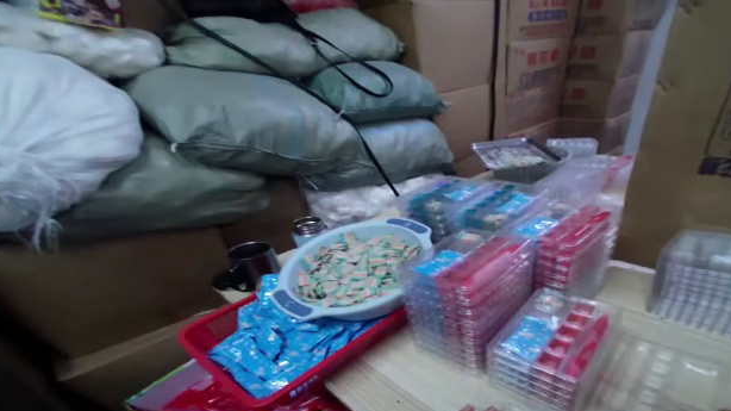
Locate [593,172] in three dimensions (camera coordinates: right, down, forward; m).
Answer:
(0.565, -0.113, 0.884)

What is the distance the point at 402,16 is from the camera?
1.280 m

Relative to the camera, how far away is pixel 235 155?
35.38 inches

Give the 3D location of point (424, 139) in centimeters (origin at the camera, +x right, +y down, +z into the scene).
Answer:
(19.9, -28.4, 128.1)

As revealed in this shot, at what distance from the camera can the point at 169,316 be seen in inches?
43.96

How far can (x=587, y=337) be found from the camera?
0.362m

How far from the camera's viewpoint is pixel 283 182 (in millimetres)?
1135

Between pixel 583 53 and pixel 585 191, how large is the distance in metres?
1.398

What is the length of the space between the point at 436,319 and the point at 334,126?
761 mm

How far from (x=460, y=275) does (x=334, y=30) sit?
1.174 metres

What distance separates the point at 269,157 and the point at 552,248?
2.280 ft

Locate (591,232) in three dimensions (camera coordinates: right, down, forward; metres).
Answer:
(0.284, 0.042, 0.438)

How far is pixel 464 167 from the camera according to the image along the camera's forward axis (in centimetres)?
155.3

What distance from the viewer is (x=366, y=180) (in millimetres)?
1201

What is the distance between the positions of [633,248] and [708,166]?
19.2 cm

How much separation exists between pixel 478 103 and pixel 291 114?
0.912m

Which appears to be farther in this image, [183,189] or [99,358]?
[99,358]

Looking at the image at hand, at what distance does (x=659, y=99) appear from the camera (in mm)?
447

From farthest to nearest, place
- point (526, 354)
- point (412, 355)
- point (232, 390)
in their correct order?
1. point (412, 355)
2. point (232, 390)
3. point (526, 354)

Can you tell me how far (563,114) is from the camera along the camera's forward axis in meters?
1.973

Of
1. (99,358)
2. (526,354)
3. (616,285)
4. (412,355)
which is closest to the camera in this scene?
(526,354)
